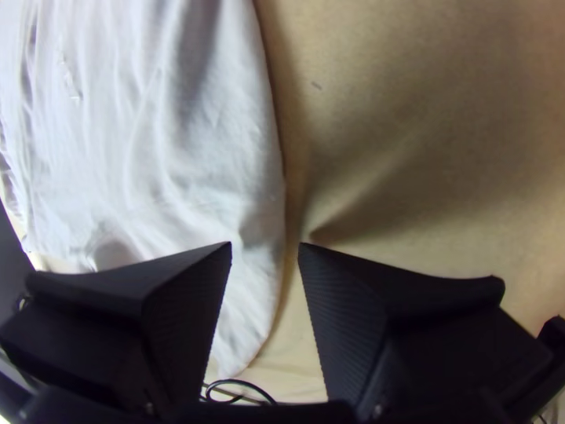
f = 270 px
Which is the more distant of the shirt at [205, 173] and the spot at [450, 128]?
the shirt at [205, 173]
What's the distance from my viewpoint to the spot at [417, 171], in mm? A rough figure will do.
87 mm
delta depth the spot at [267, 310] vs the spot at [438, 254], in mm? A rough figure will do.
52 mm
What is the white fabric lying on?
A tan surface
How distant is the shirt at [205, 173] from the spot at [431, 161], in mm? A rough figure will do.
96 mm
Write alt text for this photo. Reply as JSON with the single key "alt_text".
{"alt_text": "Two black gripper fingers over a piece of white cloth spread on a tan surface, with a thin dark cable near the bottom."}
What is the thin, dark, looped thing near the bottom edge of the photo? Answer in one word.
Cable
